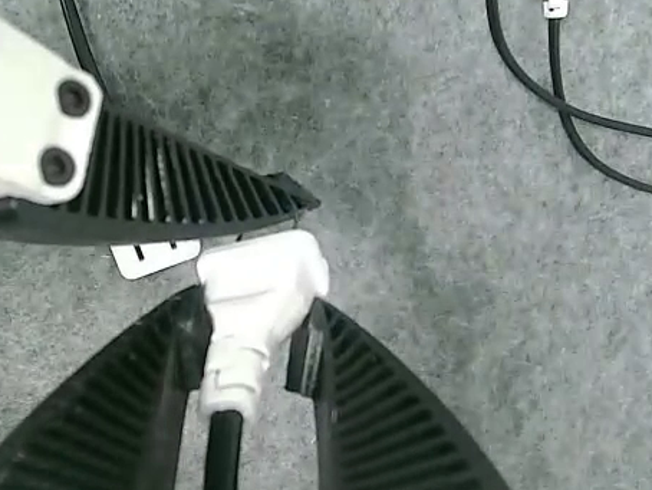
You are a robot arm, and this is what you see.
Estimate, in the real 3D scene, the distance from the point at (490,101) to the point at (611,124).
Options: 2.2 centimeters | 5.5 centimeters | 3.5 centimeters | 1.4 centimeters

5.5 centimeters

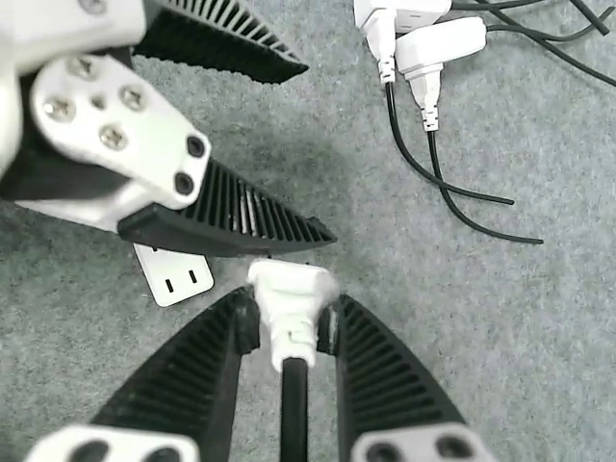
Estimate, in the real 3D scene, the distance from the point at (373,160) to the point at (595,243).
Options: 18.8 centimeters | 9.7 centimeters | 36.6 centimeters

18.8 centimeters

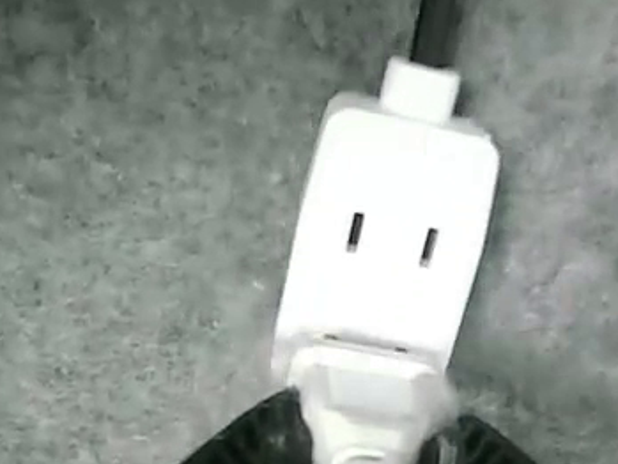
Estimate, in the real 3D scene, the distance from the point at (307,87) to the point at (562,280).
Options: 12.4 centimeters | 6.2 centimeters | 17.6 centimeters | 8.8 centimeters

6.2 centimeters

